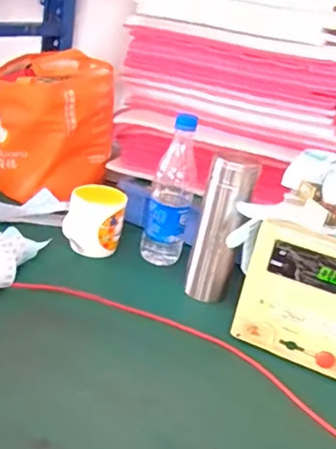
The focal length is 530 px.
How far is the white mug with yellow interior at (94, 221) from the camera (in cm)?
81.6
